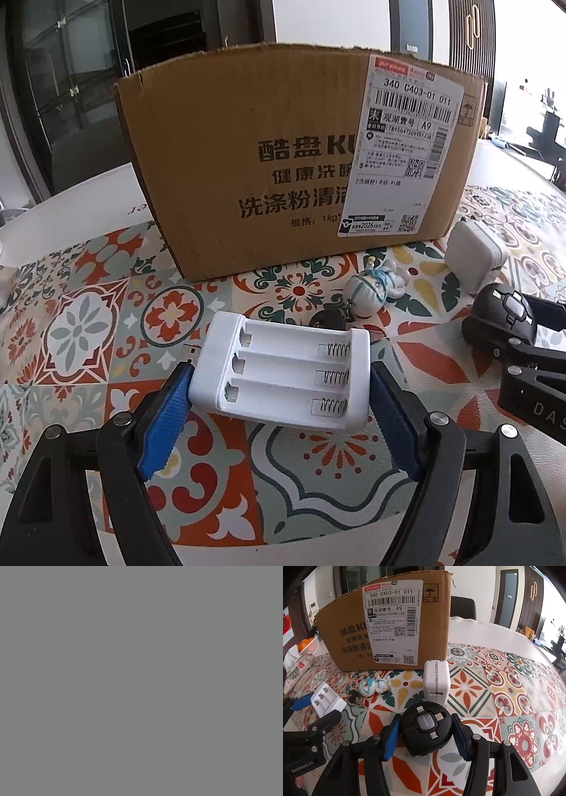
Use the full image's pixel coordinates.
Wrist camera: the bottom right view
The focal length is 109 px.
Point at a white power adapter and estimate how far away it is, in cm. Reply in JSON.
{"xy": [436, 681], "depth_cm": 11.0}
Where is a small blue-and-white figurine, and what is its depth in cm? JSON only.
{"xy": [374, 685], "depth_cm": 14.2}
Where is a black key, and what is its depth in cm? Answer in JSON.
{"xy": [354, 698], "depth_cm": 14.5}
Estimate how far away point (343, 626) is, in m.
0.111
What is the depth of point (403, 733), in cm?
9.3
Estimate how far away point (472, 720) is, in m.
0.126
